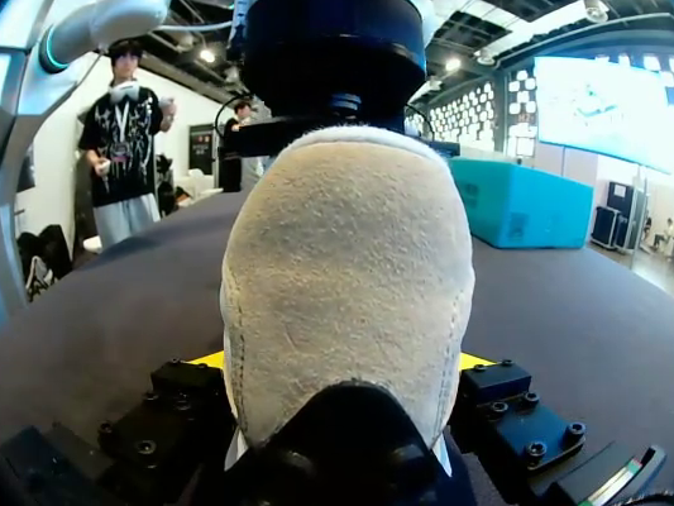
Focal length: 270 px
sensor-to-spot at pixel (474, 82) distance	201.9 inches
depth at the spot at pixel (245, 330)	2.4 inches
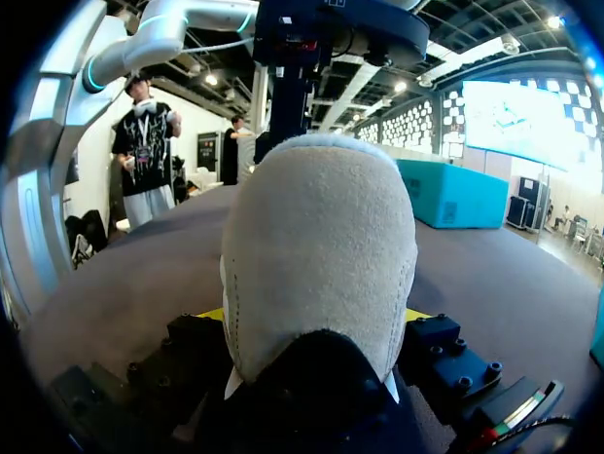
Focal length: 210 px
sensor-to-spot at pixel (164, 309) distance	5.6 inches
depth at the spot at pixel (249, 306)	2.3 inches
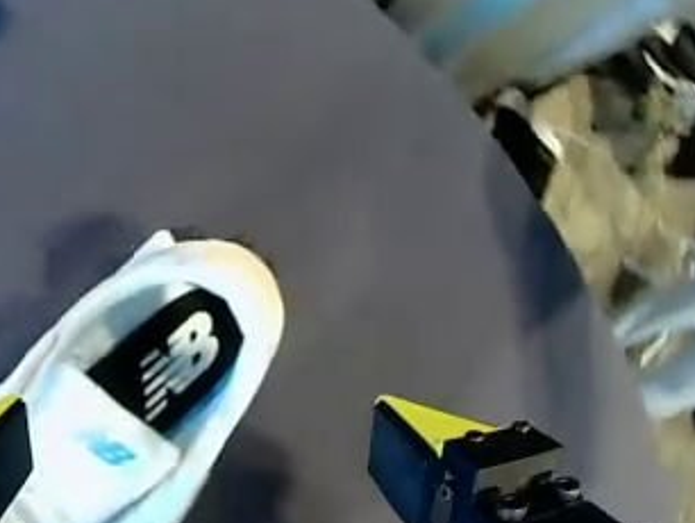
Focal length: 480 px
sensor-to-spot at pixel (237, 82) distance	12.2 inches
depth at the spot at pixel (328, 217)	12.8 inches
